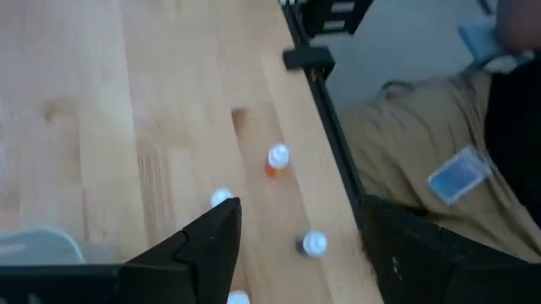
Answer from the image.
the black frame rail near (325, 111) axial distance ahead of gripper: 200mm
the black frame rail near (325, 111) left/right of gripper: Right
